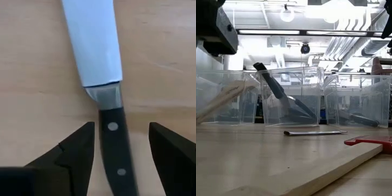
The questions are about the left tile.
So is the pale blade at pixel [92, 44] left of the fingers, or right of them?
Left.
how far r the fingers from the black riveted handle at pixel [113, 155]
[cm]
~2.0cm.
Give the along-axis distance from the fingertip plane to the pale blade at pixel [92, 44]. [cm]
~0.6cm.
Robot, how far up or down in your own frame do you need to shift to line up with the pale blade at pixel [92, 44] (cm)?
Up 5.1cm.
